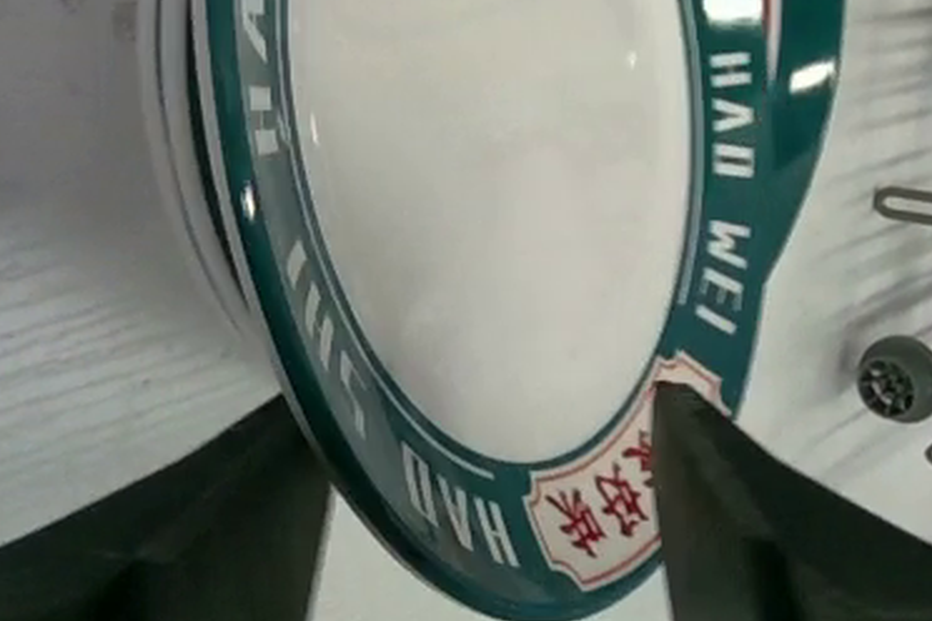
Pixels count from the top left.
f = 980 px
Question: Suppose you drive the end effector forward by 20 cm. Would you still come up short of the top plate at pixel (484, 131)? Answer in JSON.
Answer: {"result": false}

